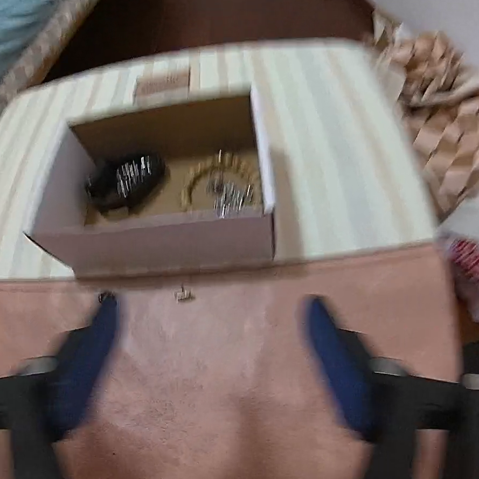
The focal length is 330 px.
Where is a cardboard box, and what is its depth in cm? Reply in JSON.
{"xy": [161, 237], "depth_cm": 22.0}
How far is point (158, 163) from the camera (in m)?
0.303
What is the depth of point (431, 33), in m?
0.575
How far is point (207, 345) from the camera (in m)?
0.227
